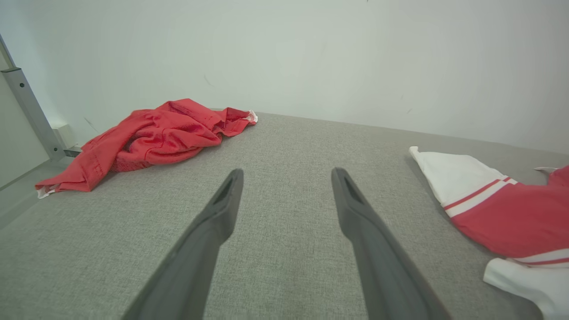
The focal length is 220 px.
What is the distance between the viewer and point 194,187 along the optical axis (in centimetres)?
26.0

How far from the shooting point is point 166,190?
0.840 ft

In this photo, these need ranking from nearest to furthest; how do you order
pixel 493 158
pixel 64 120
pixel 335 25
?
1. pixel 493 158
2. pixel 335 25
3. pixel 64 120

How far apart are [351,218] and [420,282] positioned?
3.1 cm

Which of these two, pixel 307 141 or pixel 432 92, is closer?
pixel 307 141

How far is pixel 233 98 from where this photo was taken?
65.0 centimetres

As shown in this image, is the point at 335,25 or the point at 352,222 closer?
the point at 352,222

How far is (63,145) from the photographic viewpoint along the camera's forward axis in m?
0.723

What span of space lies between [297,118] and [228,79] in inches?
11.32

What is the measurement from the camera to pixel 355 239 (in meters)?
0.081

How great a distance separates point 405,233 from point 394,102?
0.498 metres

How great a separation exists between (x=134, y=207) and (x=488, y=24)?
800 mm

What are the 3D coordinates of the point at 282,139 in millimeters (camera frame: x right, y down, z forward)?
(-2, -51, 370)

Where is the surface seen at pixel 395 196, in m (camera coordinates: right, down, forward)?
(0.136, 0.034, 0.261)

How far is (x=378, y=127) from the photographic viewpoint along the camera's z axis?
1.479ft

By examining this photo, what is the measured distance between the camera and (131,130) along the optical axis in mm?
278

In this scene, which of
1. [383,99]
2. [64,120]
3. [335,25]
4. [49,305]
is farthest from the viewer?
[64,120]

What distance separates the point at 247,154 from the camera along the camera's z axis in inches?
12.65

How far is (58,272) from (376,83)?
68.9 centimetres

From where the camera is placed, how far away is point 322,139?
377 millimetres

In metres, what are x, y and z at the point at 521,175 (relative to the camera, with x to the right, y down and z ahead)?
(0.375, 0.011, 0.320)

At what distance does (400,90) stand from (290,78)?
307 mm

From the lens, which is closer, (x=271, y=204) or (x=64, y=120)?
(x=271, y=204)
